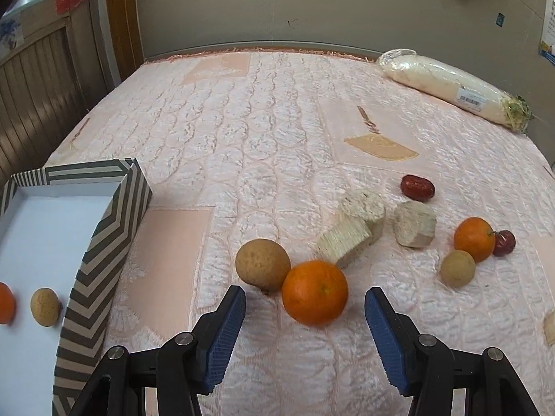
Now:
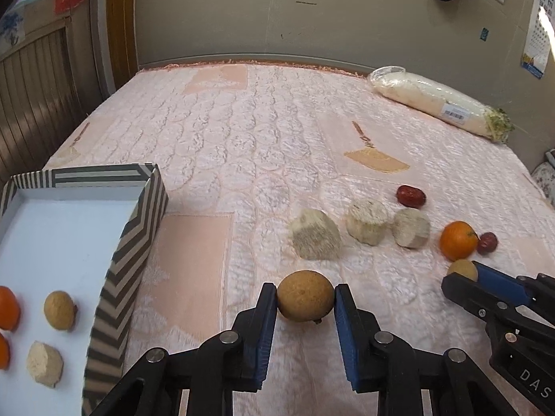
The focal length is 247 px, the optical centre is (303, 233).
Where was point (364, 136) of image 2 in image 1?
[369, 121]
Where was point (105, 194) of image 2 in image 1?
[93, 190]
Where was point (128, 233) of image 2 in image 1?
[101, 231]
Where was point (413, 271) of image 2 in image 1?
[415, 275]
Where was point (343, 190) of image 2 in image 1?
[339, 180]
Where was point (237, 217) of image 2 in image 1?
[217, 211]
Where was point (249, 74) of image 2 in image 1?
[252, 61]
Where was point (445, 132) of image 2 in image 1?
[460, 118]
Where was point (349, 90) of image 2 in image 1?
[357, 75]
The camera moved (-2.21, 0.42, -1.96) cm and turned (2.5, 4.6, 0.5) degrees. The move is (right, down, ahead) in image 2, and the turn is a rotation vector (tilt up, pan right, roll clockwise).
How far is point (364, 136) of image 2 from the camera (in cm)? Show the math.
Same point in image 1: (369, 121)
Lens distortion: too large to triangulate
Estimated depth ≈ 27.8 cm
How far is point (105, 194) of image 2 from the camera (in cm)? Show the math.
Same point in image 1: (93, 190)
Lens distortion: too large to triangulate
Estimated depth ≈ 15.3 cm
